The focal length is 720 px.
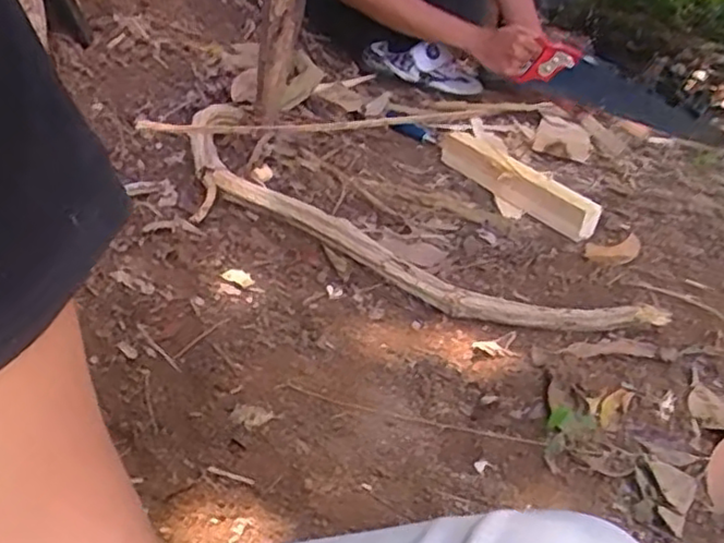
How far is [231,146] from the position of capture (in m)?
1.006

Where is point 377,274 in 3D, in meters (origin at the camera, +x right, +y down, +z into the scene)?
(0.019, 0.003, 0.844)

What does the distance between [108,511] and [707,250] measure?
1.088 m

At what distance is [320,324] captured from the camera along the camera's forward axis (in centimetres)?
77.1

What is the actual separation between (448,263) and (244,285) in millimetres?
255

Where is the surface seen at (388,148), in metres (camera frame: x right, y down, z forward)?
(0.045, -0.209, 1.219)

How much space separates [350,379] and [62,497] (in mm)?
516

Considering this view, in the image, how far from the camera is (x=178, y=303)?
2.480 feet

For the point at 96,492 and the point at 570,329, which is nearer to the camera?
the point at 96,492

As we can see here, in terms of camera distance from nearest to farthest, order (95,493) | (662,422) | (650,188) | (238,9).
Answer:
(95,493)
(662,422)
(650,188)
(238,9)

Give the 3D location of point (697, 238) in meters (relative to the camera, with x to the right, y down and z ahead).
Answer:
(0.536, -0.053, 1.143)

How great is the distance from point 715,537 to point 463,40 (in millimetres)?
1011

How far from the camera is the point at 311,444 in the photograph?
2.032ft

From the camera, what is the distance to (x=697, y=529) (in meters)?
0.587

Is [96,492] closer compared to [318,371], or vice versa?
[96,492]

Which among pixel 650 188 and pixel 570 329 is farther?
pixel 650 188

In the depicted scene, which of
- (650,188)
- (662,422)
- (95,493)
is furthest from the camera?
(650,188)

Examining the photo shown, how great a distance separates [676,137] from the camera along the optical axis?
1787mm

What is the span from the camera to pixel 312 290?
81.8cm

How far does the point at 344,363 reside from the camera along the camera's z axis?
724 mm

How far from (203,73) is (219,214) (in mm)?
329

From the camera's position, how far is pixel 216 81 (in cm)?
112.0

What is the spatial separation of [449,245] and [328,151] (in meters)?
0.292
